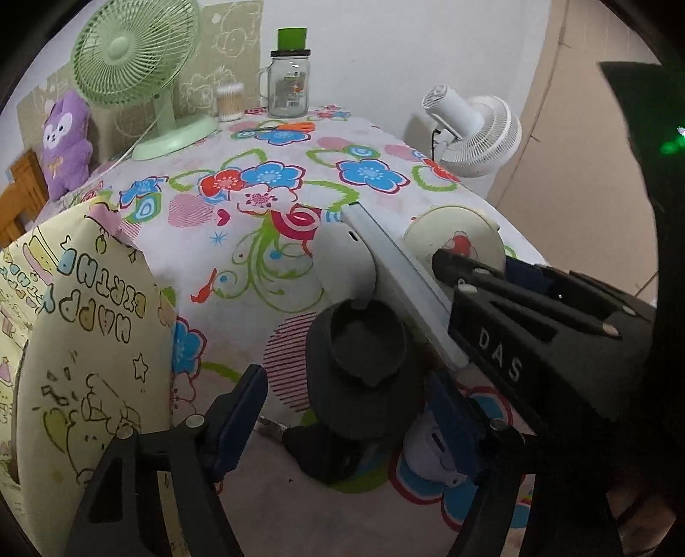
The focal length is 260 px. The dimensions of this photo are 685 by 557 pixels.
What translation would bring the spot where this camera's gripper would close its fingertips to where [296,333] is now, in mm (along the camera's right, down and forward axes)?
(-28, -15, 22)

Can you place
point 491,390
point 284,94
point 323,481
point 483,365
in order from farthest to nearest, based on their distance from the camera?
point 284,94, point 491,390, point 323,481, point 483,365

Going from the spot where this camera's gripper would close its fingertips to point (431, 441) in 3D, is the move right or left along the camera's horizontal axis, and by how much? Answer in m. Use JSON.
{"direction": "right", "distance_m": 0.044}

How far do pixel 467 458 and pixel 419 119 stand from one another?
88.0cm

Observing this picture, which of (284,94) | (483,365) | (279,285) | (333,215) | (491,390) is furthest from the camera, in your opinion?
(284,94)

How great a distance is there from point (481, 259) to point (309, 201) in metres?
0.160

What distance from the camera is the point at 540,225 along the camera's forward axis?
0.894 m

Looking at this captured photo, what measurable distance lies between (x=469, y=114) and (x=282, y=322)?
70.2 cm

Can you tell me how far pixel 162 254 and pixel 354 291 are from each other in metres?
0.164

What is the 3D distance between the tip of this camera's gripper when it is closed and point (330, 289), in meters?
0.052

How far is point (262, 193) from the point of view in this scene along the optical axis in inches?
9.18

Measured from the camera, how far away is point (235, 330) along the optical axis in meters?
0.149

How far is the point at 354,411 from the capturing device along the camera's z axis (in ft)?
0.343

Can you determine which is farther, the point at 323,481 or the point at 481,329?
the point at 323,481

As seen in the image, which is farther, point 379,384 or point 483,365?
point 379,384

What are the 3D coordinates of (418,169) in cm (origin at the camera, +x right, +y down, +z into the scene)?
(9.4, -16.8, 30.0)

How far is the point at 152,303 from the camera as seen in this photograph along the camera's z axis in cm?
11.0

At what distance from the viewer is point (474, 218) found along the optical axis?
0.140m

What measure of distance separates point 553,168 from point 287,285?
116.4cm

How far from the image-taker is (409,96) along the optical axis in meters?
0.581

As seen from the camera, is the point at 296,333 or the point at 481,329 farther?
the point at 296,333

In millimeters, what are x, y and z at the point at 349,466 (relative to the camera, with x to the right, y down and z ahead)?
(2, 80, 109)

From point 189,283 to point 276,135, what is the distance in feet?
0.946

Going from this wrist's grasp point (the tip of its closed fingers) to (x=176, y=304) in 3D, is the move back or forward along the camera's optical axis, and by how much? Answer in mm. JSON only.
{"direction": "forward", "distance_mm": 23}

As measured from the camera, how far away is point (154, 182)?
0.805 ft

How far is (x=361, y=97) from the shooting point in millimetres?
540

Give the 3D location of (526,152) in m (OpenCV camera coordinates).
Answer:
(0.780, -0.629, 0.796)
